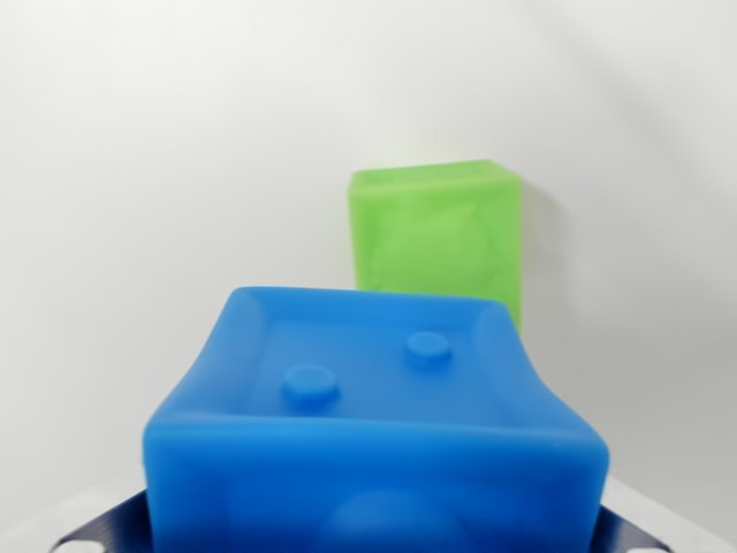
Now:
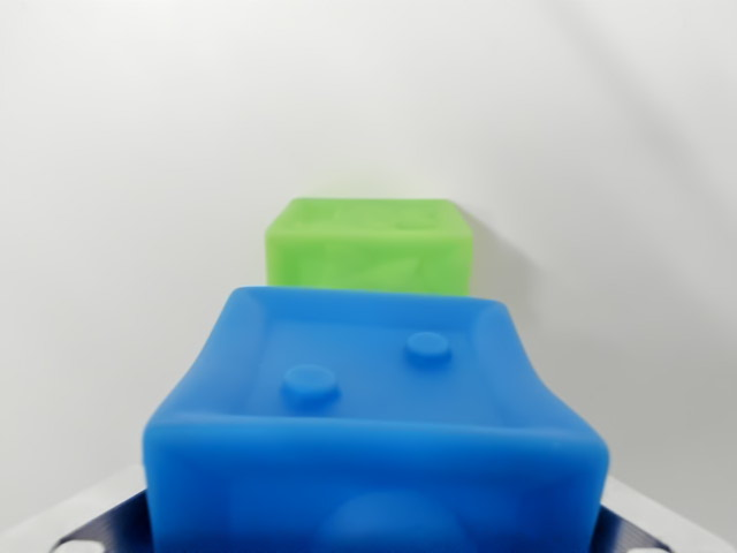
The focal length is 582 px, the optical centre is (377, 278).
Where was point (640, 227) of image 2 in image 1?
[659, 170]
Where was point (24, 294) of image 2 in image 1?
[131, 275]
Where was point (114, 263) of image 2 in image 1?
[206, 241]
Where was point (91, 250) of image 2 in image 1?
[186, 232]
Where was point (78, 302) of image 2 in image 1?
[178, 278]
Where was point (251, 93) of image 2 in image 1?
[314, 84]
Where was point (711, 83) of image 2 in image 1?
[710, 38]
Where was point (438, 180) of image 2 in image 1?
[478, 144]
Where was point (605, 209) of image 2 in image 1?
[626, 156]
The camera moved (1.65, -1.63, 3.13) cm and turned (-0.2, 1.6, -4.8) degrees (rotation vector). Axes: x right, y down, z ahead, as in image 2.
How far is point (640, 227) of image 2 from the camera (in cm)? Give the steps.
In image 1: (659, 170)
Lens distortion: small
Without the rotation = (659, 170) rotated by (0.2, -1.6, 4.8) degrees = (647, 192)
Shift in y = 192 - 227 = -35 px
Pixels from centre = 192 - 278 = -86 px
Depth = (focal length × move down - pixels from centre × move ahead) / shift = (582 × (-1.63) - (-86) × 3.13) / (-35) = (-948.66 - (-269.18)) / (-35) = -679.48 / (-35) = 19.4 cm
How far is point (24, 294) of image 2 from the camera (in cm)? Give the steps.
In image 1: (131, 275)
Lens distortion: small
Without the rotation = (131, 275) rotated by (0.2, -1.6, 4.8) degrees = (113, 251)
Shift in x = 113 - 24 = 89 px
Pixels from centre = 113 - 377 = -264 px
Depth = (focal length × move right - pixels from centre × move ahead) / shift = (582 × 1.65 - (-264) × 3.13) / 89 = (960.3 - (-826.32)) / 89 = 1786.62 / 89 = 20.1 cm
